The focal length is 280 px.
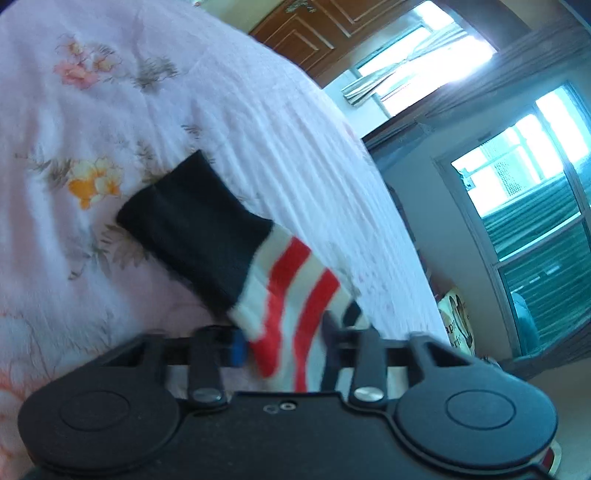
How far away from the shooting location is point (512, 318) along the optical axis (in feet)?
4.65

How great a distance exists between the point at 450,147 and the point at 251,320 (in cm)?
196.8

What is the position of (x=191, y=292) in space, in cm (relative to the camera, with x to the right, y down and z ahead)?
(-4.6, 2.0, 12.6)

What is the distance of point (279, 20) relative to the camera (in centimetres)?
132.0

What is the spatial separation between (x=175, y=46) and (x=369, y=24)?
7.076 feet

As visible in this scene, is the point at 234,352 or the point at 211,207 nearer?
the point at 234,352

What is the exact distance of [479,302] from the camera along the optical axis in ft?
5.05

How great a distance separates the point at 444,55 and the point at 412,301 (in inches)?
148.88

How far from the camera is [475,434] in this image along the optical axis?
40 millimetres

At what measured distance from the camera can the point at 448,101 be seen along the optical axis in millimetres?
1342

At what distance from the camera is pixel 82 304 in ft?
0.28

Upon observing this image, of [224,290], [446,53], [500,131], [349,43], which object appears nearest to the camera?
[224,290]

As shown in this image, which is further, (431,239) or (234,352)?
(431,239)

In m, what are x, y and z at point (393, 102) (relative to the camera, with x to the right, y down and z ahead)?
(1.379, -1.936, 3.022)

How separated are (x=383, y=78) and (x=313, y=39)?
72.18 inches

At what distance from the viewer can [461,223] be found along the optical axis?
157.9cm

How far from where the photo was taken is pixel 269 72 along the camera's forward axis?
322mm

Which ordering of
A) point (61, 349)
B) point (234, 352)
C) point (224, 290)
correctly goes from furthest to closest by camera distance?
1. point (224, 290)
2. point (234, 352)
3. point (61, 349)

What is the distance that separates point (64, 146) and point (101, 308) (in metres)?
0.08

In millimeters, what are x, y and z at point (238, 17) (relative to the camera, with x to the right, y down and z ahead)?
(-310, -1482, 1254)

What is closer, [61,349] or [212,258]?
[61,349]

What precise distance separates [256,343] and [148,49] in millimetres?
235

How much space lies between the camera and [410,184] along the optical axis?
5.685 feet
